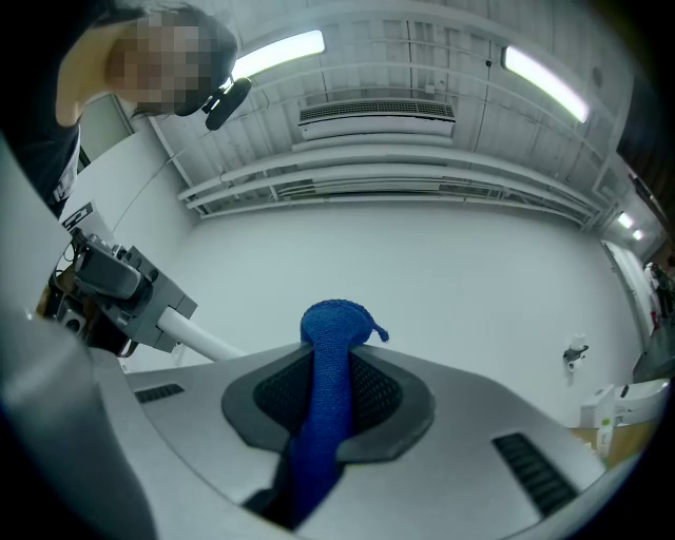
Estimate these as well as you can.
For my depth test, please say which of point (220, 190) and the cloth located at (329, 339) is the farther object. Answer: Point (220, 190) is the more distant one.
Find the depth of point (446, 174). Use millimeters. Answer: 1107 mm or so.
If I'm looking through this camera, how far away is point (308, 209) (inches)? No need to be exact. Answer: The camera is 63 in from point (308, 209).
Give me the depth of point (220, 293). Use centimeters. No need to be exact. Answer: Close to 112 cm.
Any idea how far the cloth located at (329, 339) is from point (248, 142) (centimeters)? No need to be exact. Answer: 215 cm
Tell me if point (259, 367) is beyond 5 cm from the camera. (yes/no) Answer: Yes.
